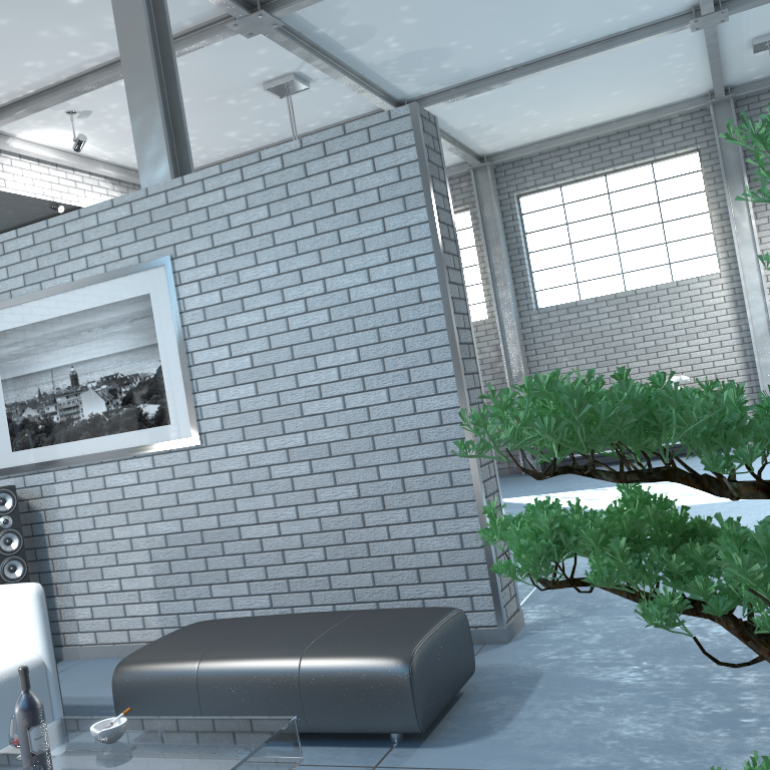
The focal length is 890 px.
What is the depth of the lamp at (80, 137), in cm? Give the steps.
Edges: (78, 111), (74, 152)
Physical span ≈ 34.2 cm
Span in the image = √((78 - 74)² + (152 - 111)²) = 41 px
Distance from the camera = focal length × physical span / span in the image = 890 × 34.2 / 41 = 742.4 cm
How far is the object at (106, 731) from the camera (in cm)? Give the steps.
Edges: (89, 728), (128, 720)
Physical span ≈ 11.6 cm
Span in the image = √((128 - 89)² + (728 - 720)²) = 40 px
Distance from the camera = focal length × physical span / span in the image = 890 × 11.6 / 40 = 258.1 cm
